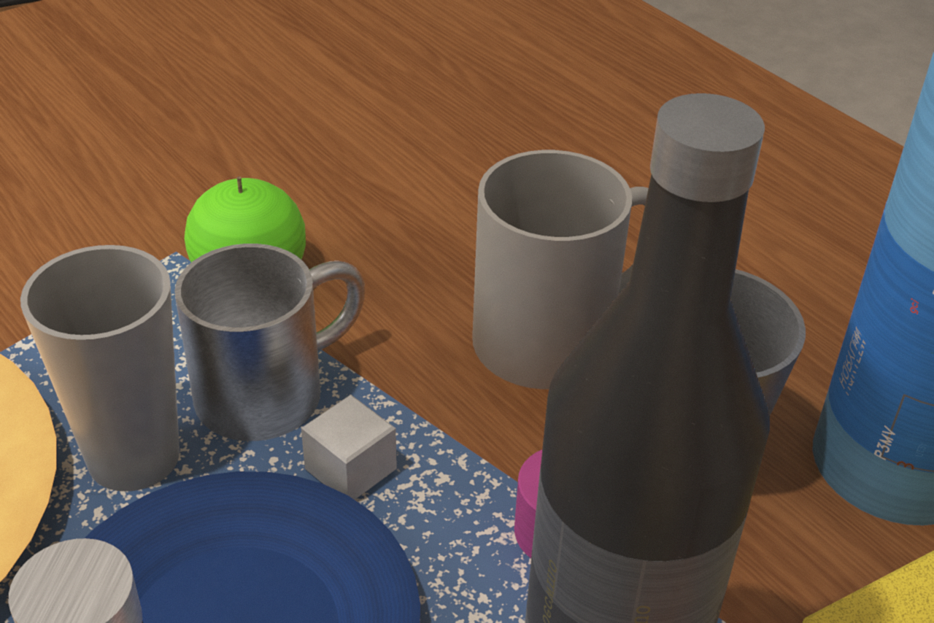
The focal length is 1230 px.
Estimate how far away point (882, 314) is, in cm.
56.9
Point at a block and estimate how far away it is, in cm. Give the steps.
Position in the image: (349, 447)
Edges: (313, 474), (385, 421)
Span in pixels = √((385 - 313)² + (474 - 421)²) = 89 px
True span ≈ 4.8 cm
Distance from the camera = focal length × true span / span in pixels = 1230 × 4.8 / 89 = 66.3 cm
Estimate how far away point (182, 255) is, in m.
0.77
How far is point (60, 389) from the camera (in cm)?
57.9
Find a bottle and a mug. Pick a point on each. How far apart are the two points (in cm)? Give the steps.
Bottle: pixel (659, 401), depth ≈ 38.6 cm
Mug: pixel (543, 273), depth ≈ 63.7 cm
Offset in the image plane ≈ 5.2 cm
Depth offset = 63.7 - 38.6 = 25.1 cm
Straight-line distance = √(offset in the image plane² + depth offset²) = √(5.2² + 25.1²) = 25.6 cm
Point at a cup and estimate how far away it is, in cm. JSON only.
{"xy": [113, 367], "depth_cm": 56.2}
